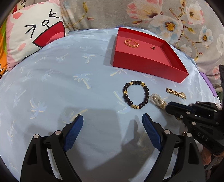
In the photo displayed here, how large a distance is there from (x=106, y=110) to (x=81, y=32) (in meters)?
0.421

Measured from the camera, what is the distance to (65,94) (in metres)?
0.140

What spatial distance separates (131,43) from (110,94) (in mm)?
274

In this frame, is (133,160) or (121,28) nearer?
(133,160)

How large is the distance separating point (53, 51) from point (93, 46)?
15.6 cm

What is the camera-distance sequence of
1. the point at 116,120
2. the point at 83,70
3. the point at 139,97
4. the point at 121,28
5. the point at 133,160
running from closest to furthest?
the point at 133,160 → the point at 116,120 → the point at 139,97 → the point at 83,70 → the point at 121,28

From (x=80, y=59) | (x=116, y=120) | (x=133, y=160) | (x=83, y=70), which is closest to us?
(x=133, y=160)

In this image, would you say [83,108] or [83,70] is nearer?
[83,108]

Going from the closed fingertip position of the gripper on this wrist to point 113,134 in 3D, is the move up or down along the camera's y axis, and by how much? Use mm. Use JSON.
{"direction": "down", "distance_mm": 27}

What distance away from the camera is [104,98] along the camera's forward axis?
0.149 metres

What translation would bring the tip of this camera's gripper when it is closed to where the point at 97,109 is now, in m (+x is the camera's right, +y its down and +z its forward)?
(-0.022, -0.006, 0.003)

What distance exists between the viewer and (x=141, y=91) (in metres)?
0.173

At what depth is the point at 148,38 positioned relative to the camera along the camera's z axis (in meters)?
0.330

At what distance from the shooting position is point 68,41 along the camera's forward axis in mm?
283

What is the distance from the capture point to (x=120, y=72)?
0.203 m

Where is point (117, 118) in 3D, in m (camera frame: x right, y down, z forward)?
(0.008, 0.042, 0.128)

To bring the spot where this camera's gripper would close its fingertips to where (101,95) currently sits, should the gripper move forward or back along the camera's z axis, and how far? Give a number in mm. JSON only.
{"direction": "forward", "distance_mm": 22}

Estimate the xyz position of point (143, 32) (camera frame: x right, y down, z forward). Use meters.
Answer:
(0.171, -0.320, 0.368)

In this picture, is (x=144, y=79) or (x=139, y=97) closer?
(x=139, y=97)

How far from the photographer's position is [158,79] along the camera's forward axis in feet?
0.698

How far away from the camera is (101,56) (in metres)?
0.242

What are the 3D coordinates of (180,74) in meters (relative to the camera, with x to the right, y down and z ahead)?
(0.206, -0.049, 0.194)

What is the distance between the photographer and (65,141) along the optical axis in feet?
0.198

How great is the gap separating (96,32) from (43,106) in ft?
1.256

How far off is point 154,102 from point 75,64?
0.678ft

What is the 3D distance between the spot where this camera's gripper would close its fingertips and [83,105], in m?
0.047

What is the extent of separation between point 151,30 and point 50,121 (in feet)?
1.884
